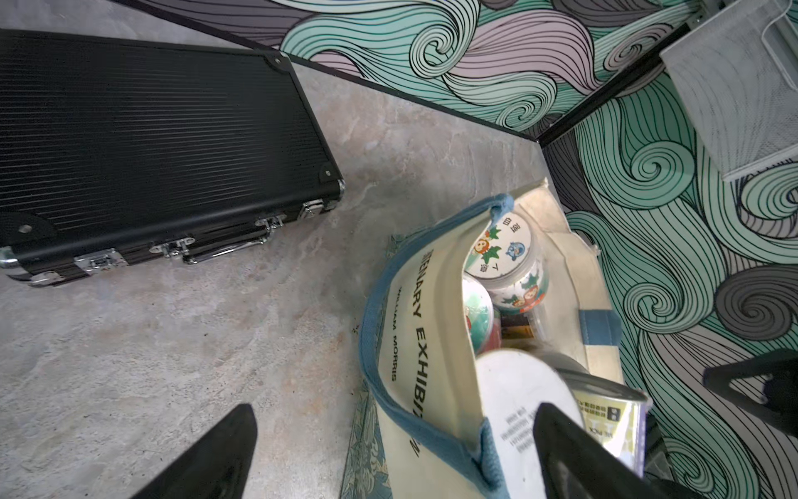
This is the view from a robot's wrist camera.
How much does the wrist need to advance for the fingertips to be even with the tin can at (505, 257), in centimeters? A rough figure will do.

18 cm

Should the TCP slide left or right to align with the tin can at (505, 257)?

right

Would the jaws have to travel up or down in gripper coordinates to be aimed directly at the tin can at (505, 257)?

down

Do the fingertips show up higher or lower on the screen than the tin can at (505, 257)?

lower

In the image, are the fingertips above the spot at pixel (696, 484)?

yes

